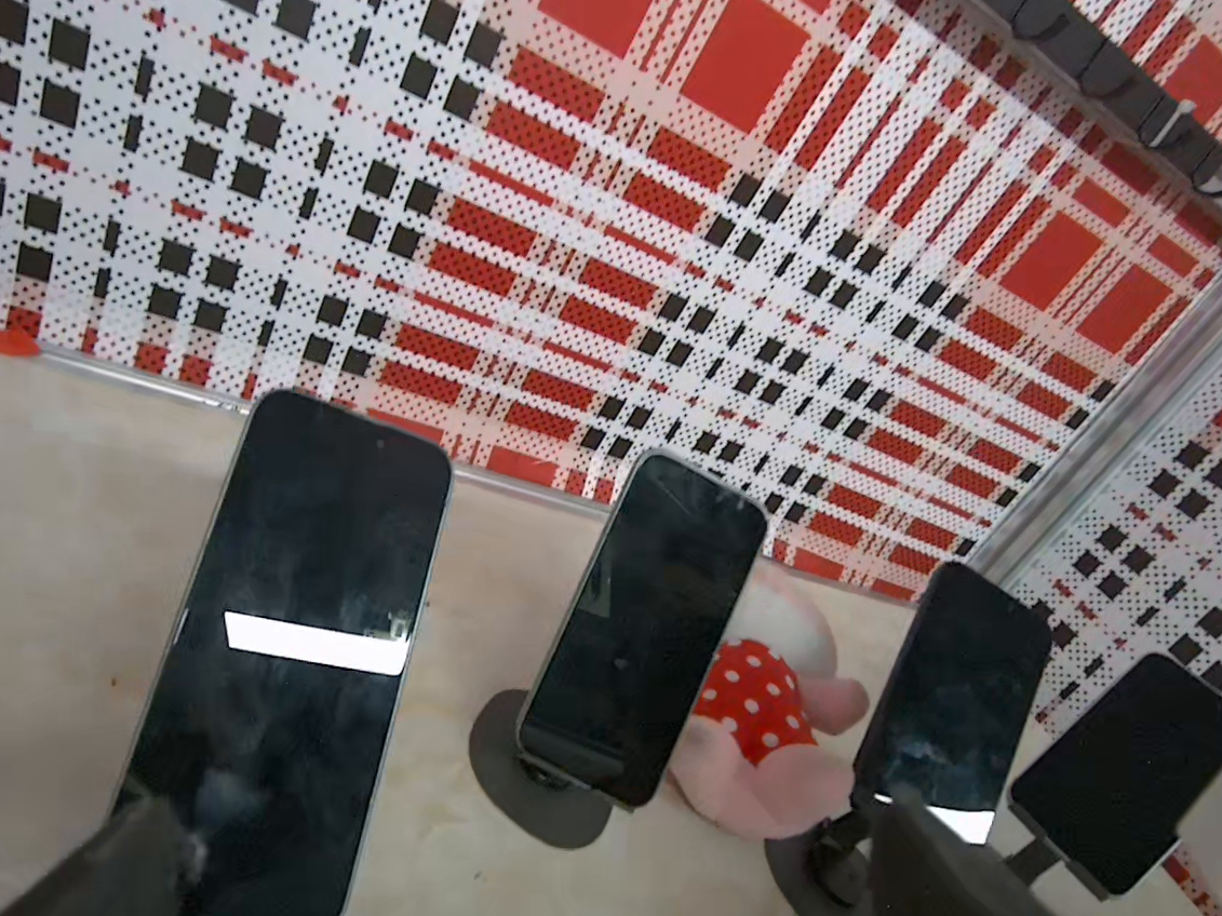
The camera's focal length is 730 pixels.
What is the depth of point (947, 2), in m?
0.509
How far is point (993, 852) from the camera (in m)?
0.494
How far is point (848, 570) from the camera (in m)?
0.812
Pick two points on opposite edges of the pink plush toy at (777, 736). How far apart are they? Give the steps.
Actual size ≈ 13.9 cm
Edges: (737, 834), (826, 623)
Size in the image = √((826 - 737)² + (834 - 623)²) = 229 px
